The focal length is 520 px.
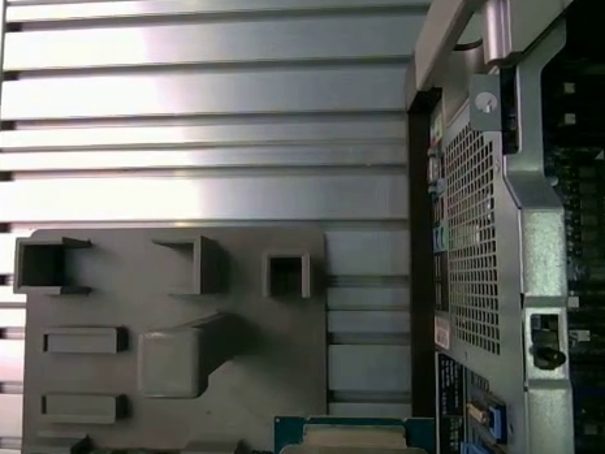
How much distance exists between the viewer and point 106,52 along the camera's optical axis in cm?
38.8

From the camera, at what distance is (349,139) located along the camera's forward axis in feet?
1.218

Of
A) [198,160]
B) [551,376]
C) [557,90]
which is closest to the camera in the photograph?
[551,376]

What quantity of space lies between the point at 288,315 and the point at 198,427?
99 millimetres

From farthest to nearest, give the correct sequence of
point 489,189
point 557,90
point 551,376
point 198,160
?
point 198,160 > point 557,90 > point 489,189 > point 551,376

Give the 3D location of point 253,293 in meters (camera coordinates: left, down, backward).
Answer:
(0.035, 0.046, -0.359)

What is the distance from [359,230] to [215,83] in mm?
152

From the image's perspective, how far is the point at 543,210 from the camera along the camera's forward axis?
0.195 m

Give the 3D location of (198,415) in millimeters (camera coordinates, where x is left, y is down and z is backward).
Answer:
(72, 131, -351)

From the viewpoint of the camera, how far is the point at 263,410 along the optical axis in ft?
1.148

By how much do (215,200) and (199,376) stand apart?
6.84 inches

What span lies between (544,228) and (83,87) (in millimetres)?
338

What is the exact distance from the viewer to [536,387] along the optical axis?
0.188 m

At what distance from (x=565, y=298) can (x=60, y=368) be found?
0.325 meters

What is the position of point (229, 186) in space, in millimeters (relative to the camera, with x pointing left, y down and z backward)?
(53, -29, -372)

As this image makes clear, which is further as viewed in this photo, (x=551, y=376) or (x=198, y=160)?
(x=198, y=160)

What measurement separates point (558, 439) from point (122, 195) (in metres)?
0.310

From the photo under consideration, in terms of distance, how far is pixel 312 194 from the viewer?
0.369 m

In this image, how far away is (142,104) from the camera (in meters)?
0.382

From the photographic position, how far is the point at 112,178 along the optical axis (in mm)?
377

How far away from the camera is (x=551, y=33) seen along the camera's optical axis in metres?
0.218

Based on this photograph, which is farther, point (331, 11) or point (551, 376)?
point (331, 11)
